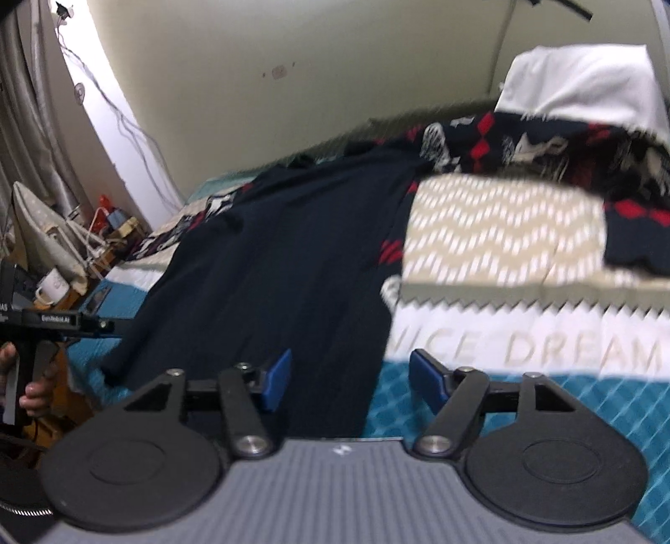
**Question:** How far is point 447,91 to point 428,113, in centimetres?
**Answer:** They're about 5.4 cm apart.

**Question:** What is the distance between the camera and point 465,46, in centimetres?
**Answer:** Estimated at 37.0 cm.

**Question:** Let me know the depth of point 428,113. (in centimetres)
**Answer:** Depth: 47.7 cm.

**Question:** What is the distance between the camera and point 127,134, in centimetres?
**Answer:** Point 127,134 sits about 74.5 cm away.

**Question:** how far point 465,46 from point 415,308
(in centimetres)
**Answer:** Best guess: 44.8 cm.

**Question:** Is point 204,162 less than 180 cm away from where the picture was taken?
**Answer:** Yes.

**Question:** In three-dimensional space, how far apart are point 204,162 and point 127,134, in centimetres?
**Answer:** Estimated: 33.1 cm.

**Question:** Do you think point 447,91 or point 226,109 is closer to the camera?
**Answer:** Point 447,91 is nearer the lens.

